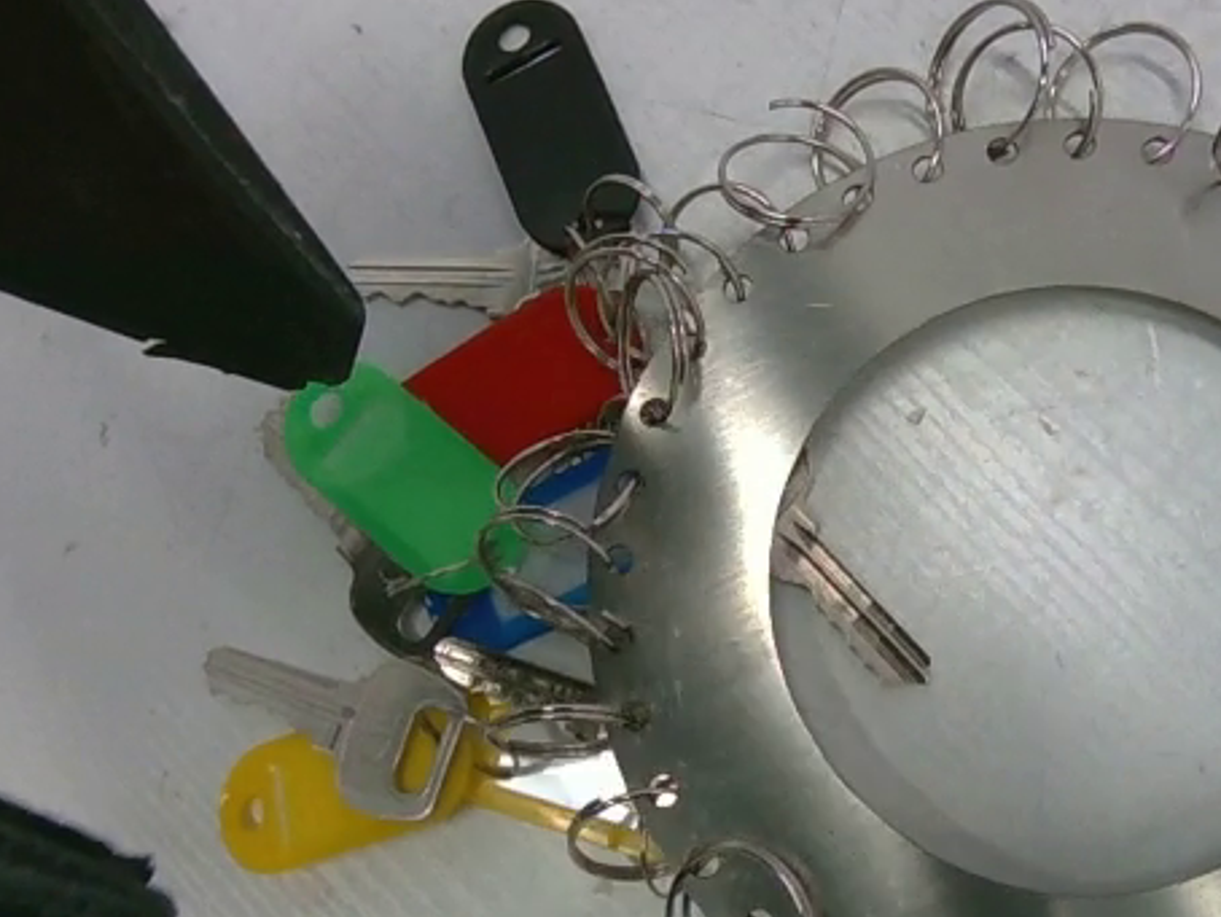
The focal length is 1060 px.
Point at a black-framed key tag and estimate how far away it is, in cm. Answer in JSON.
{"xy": [539, 95], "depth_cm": 16.5}
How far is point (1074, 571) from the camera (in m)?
0.151
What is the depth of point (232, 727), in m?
0.176
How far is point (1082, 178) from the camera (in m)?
0.152
